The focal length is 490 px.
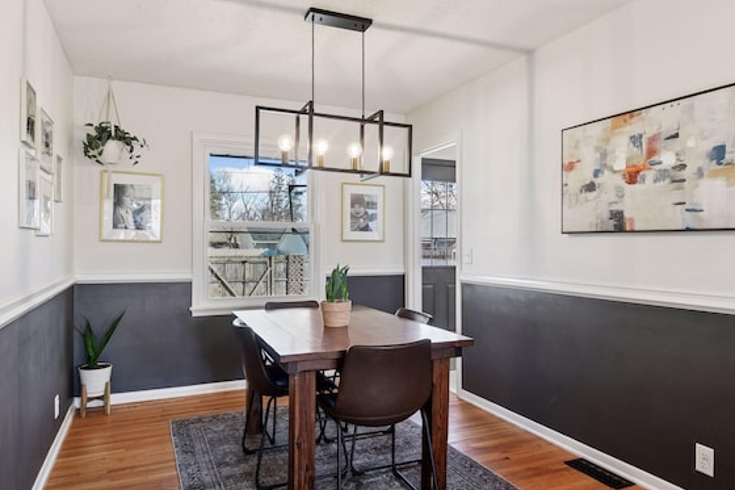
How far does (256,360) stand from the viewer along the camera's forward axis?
2.49 m

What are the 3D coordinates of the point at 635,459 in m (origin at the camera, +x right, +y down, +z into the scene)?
(1.40, 1.11, 2.55)

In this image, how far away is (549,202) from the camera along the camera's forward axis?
3.17m

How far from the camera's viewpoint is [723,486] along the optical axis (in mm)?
2167

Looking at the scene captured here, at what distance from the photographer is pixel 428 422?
2332 mm

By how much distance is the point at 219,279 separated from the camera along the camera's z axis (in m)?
4.24

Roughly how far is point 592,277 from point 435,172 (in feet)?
9.81

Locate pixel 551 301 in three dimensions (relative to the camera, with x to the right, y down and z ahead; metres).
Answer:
(1.16, 0.36, 3.10)

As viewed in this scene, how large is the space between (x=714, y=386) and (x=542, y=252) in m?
1.22

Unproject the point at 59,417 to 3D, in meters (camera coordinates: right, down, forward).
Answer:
(-1.92, 1.07, 3.04)

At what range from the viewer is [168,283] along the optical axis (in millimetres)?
4000

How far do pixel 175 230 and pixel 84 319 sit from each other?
3.11ft

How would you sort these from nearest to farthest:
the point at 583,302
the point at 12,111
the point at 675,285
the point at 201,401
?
the point at 12,111 → the point at 675,285 → the point at 583,302 → the point at 201,401

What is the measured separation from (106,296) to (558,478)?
3372 mm

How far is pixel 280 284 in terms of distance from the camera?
4473 mm

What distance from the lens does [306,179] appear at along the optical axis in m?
4.54

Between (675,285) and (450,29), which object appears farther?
(450,29)

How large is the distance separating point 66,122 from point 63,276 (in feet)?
3.60

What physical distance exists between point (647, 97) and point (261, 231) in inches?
122

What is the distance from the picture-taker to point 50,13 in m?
2.78

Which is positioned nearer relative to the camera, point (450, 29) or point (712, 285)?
point (712, 285)

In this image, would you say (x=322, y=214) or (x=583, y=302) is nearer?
(x=583, y=302)

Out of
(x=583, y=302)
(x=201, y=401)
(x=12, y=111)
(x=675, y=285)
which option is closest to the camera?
(x=12, y=111)
